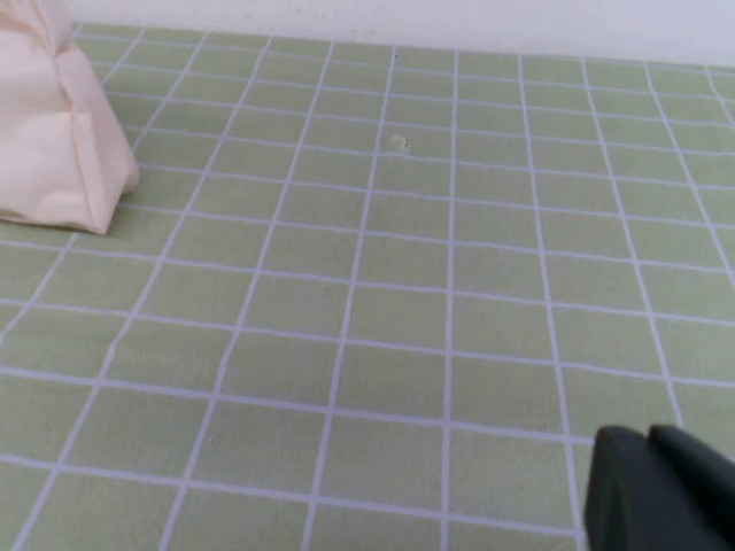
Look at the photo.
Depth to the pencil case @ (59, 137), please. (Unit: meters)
0.376 meters.
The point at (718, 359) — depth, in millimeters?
352 millimeters.
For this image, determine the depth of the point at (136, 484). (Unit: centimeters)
28.4 centimeters.
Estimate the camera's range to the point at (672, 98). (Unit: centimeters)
56.3 centimeters.
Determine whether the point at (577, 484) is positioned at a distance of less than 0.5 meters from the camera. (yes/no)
Yes.
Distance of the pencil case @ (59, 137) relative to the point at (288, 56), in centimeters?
25.5 centimeters.
